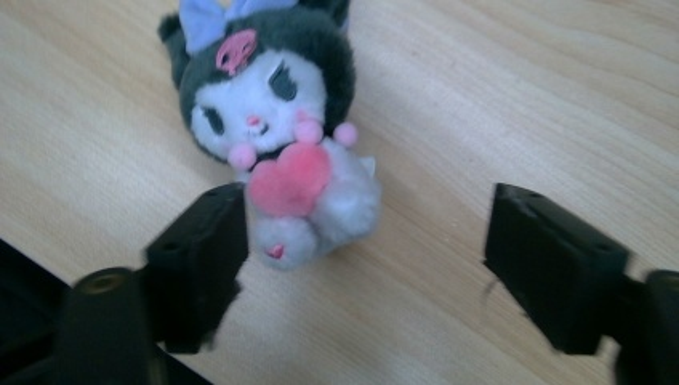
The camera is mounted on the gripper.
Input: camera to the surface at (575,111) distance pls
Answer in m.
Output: 0.172 m
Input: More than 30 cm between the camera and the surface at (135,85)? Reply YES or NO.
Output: NO
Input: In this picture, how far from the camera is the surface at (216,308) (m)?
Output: 0.076 m
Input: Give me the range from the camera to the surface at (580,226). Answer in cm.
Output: 7.3 cm
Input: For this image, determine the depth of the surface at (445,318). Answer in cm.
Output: 17.0 cm
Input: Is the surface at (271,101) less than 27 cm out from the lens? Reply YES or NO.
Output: YES
